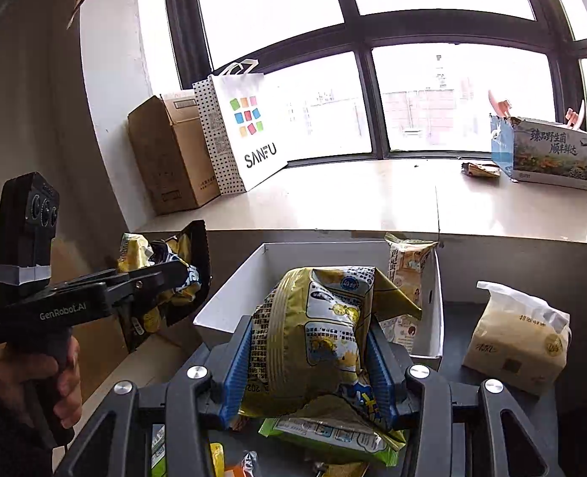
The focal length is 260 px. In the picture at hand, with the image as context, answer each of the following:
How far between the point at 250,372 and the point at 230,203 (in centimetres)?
67.0

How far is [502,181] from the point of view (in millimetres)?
466

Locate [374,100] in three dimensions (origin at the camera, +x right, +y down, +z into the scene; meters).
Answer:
(0.265, -0.472, 0.764)

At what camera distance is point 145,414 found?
0.186 ft

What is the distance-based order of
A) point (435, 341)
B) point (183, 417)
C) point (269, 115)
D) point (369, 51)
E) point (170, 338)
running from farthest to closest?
point (269, 115), point (170, 338), point (369, 51), point (435, 341), point (183, 417)

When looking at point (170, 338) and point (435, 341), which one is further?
point (170, 338)

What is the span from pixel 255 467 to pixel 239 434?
5.4 cm

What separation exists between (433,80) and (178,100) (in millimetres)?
819

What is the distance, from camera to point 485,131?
646 millimetres

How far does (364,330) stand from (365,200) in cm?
44.5

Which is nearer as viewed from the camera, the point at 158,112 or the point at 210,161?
the point at 158,112

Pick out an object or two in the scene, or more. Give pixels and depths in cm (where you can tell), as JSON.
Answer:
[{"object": "dark grey fabric-covered worktop", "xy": [459, 313], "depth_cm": 34.6}, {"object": "green-edged wrapper", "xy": [332, 437], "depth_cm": 20.5}, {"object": "open rectangular white cardboard box", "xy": [235, 297], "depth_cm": 38.5}, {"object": "brown corrugated cardboard carton", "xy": [171, 152], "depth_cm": 71.1}, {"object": "blue printed carton", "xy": [548, 152]}, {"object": "glossy beige stone sill", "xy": [353, 199], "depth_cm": 53.3}]

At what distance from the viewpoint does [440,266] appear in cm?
35.9

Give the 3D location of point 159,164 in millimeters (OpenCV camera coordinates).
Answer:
(-438, -246, 752)

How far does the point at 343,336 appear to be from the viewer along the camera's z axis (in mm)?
90

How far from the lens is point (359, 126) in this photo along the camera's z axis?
0.863 metres

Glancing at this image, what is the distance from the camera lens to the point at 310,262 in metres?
0.434

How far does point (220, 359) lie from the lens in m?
0.082
